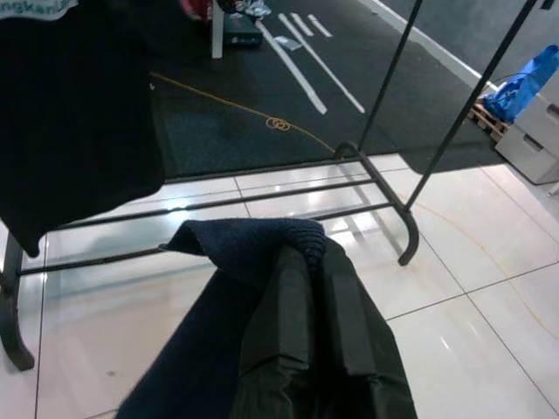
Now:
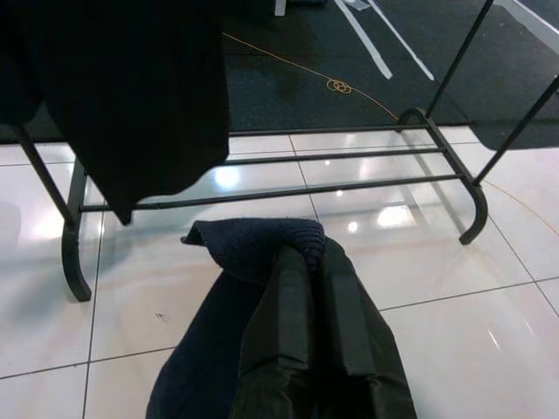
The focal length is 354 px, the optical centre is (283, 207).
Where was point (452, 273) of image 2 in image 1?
[393, 295]
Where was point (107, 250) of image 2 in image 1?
[51, 312]
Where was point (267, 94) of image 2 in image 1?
[209, 136]
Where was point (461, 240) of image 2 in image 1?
[400, 262]
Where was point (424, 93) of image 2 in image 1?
[356, 126]
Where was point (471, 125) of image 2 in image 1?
[400, 152]
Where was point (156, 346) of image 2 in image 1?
[109, 406]
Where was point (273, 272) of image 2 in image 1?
on the gripper
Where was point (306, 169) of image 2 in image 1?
[252, 209]
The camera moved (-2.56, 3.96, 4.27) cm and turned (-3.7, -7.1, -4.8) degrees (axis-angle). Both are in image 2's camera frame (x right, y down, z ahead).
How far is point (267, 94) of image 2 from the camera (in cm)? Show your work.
In image 1: (209, 136)
Lens distortion: small
Corrected for the turn = (209, 136) rotated by (3.7, 7.1, 4.8) degrees = (260, 109)
Parallax in y = 109 - 94 = 15 px
Pixels from centre = 109 - 207 = -98 px
Depth = (focal length · move down - pixels from centre · move ahead) / parallax = (354 · 3.96 - (-98) · 4.27) / 15 = (1401.84 - (-418.46)) / 15 = 1820.3 / 15 = 121.4 cm
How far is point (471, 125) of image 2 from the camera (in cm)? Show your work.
In image 1: (400, 152)
Lens distortion: small
Corrected for the turn = (400, 152) rotated by (3.7, 7.1, 4.8) degrees = (458, 137)
Parallax in x = 458 - 471 = -13 px
Pixels from centre = 458 - 283 = 175 px
Depth = (focal length · move right - pixels from centre · move ahead) / parallax = (354 · (-2.56) - 175 · 4.27) / (-13) = (-906.24 - 747.25) / (-13) = -1653.49 / (-13) = 127.2 cm
